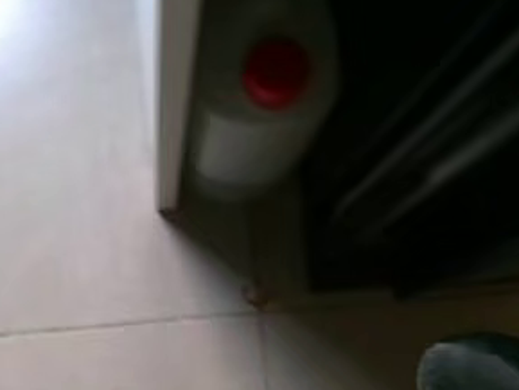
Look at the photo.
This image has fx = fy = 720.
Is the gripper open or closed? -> I can't tell, because the gripper's jaws aren't clearly visible.
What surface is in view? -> It's a light-coloured tiled floor.
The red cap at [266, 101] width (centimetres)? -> 4.6
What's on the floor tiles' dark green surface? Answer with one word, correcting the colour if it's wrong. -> Beige
